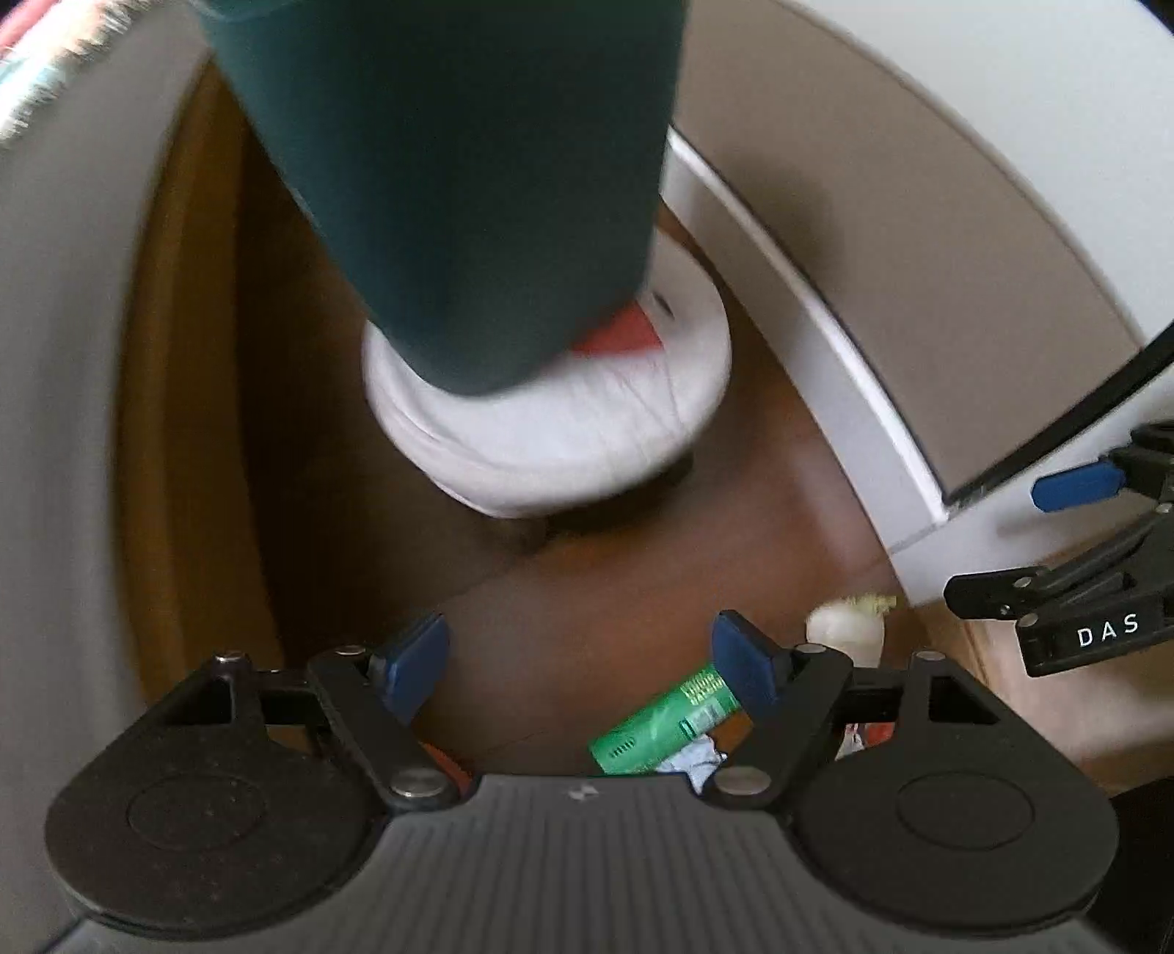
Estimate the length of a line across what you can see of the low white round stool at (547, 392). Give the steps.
Real size ≈ 25.1 cm
Edge pixels: (391, 441), (730, 336)
Apparent size = sqrt((730 - 391)^2 + (441 - 336)^2) = 355 px
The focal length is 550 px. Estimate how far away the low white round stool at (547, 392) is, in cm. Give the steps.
Depth = focal length * real size / apparent size = 550 * 25.1 / 355 = 38.9 cm
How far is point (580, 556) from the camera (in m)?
0.514
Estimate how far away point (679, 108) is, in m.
0.530
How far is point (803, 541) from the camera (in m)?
0.512
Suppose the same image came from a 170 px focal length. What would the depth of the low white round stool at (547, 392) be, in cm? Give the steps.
Depth = focal length * real size / apparent size = 170 * 25.1 / 355 = 12.0 cm
